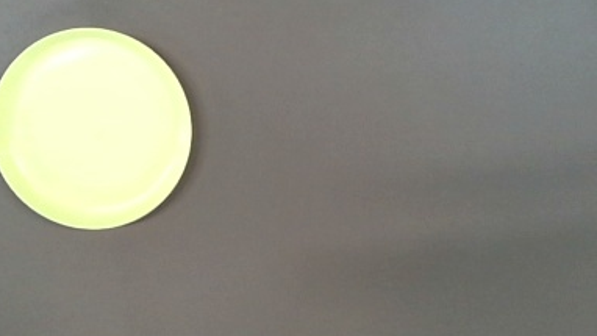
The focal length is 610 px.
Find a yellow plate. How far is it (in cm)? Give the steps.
Pixel: (89, 110)
Edge pixels: (90, 28), (90, 228)
Span in pixels = 228 - 28 = 200 px
Physical span ≈ 18.5 cm
Distance = focal length · physical span / span in pixels = 610 · 18.5 / 200 = 56.4 cm
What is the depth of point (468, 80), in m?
0.561
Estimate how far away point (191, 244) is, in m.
0.585
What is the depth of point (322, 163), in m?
0.573
